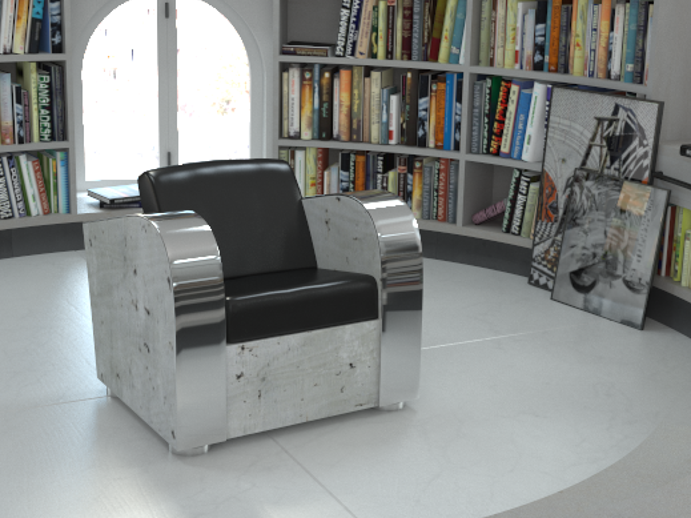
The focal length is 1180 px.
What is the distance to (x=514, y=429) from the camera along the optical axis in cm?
357

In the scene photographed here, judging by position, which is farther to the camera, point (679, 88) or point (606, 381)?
point (679, 88)

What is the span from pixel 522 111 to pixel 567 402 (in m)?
1.70

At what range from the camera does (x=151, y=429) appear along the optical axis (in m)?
3.52

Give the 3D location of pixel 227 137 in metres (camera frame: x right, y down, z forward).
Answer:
(-3.21, -3.29, 32.08)

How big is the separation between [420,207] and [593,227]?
3.37 feet

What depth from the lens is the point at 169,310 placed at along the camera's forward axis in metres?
3.22

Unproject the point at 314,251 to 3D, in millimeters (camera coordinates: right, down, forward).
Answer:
(-100, -26, 3864)

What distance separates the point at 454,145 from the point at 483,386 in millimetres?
1729

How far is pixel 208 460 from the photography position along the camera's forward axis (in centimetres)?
332

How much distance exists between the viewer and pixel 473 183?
213 inches

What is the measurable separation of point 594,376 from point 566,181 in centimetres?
112

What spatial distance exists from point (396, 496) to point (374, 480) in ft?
0.36

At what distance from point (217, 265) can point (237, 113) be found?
29235 millimetres

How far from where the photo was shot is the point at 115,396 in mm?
3754

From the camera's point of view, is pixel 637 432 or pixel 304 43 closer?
pixel 637 432

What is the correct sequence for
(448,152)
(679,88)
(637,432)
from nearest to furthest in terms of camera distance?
1. (637,432)
2. (679,88)
3. (448,152)

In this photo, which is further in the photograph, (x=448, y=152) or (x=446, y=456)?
(x=448, y=152)

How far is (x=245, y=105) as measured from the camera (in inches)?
1266

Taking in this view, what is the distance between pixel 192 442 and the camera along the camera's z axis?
10.8 ft

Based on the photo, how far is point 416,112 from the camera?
5.39 metres

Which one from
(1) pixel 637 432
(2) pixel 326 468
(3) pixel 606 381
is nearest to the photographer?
(2) pixel 326 468

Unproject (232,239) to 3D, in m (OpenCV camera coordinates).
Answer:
(-0.36, -0.06, 3.75)
